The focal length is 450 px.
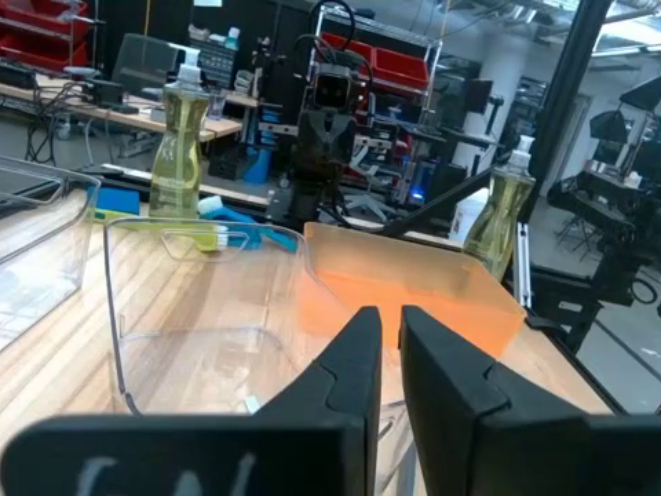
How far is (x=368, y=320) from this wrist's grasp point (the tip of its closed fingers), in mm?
16

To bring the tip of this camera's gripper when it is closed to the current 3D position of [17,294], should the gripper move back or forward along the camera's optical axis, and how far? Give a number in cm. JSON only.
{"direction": "forward", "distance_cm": 31.4}

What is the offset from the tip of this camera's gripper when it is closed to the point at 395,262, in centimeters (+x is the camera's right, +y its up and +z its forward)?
(8.1, -0.1, 54.4)

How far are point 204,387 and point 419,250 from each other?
1.267 feet

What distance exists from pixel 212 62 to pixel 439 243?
4.32 metres

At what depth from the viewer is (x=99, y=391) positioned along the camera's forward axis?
0.33 m

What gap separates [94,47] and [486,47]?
3866mm

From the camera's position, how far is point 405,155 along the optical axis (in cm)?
413.3

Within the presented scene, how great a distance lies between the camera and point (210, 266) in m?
0.57

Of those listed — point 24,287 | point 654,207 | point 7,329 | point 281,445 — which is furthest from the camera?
point 654,207

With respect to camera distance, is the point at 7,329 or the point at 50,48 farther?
the point at 50,48

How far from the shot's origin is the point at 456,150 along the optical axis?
13.393ft

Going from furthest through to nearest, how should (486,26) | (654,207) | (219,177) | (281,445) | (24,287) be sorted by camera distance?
(486,26) → (219,177) → (654,207) → (24,287) → (281,445)

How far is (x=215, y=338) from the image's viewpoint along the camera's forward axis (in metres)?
0.43

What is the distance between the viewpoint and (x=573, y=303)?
2.675 ft

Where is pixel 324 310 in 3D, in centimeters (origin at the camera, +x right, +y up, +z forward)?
(-0.6, -6.6, 47.2)

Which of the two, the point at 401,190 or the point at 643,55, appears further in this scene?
the point at 643,55

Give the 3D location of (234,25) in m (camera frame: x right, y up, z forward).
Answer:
(-0.931, 2.174, 4.405)

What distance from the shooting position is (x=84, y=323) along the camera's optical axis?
15.93 inches

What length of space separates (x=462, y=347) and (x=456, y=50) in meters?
5.09

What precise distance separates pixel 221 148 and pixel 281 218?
1.71 meters

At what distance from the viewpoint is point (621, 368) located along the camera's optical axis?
249.6 cm

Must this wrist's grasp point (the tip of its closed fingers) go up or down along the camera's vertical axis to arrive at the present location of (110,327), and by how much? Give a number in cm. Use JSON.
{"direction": "down", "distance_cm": 5.0}

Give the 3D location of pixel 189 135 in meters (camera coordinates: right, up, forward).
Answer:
(-0.197, 0.157, 0.634)

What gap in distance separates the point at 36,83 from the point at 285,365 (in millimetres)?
2070

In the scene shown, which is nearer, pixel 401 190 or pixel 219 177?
pixel 219 177

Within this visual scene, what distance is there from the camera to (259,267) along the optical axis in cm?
59.8
